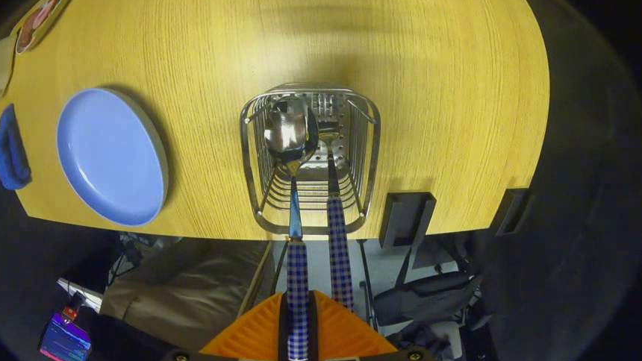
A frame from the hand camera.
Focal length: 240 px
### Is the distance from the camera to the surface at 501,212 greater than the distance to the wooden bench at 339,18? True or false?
true

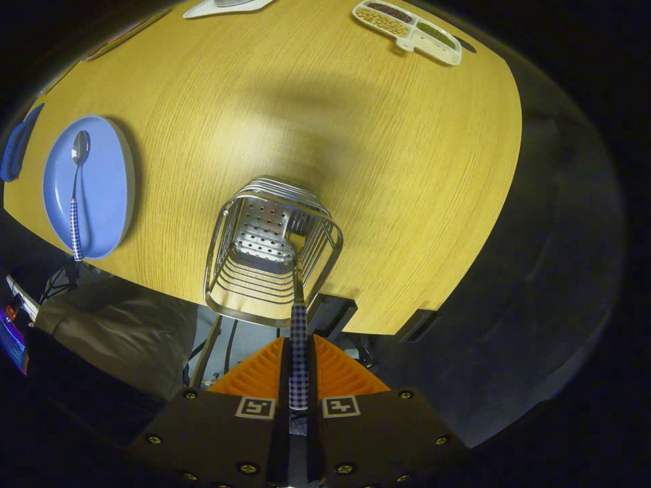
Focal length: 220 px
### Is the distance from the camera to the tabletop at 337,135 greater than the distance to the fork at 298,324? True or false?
true

